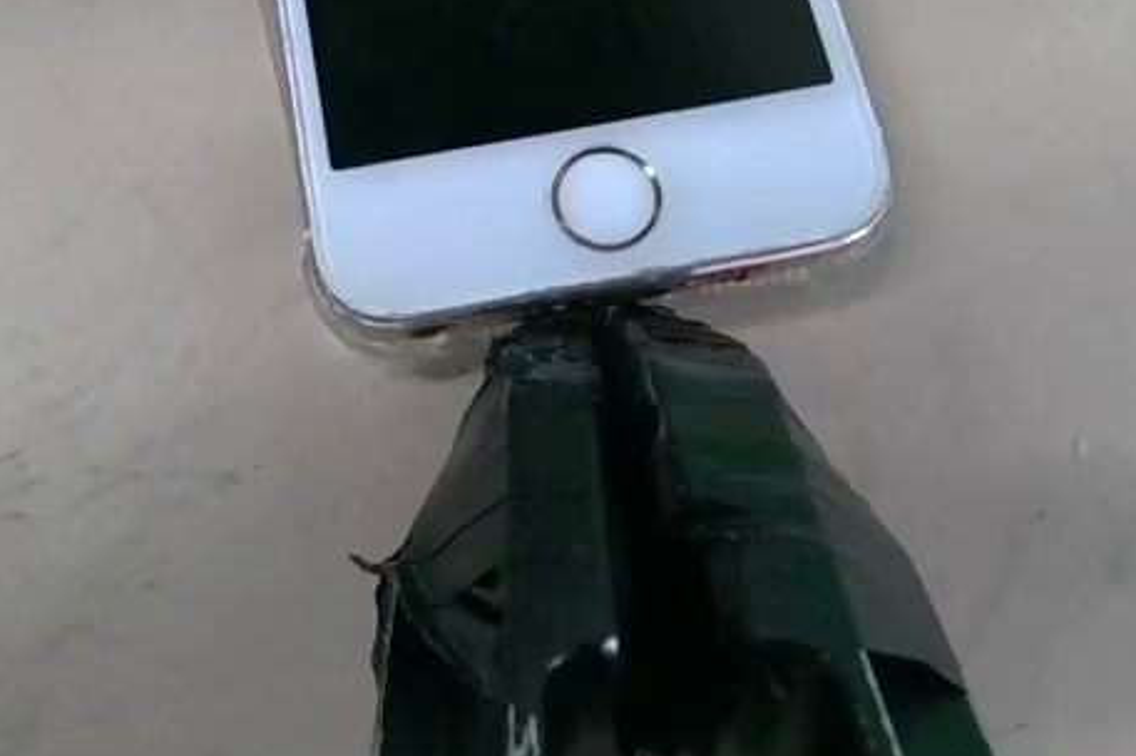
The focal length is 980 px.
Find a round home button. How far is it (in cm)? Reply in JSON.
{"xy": [607, 190], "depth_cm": 9.8}
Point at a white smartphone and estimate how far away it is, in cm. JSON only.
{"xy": [565, 55], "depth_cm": 10.1}
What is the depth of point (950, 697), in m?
0.06
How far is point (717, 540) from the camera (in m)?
0.06
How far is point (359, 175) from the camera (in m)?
0.10
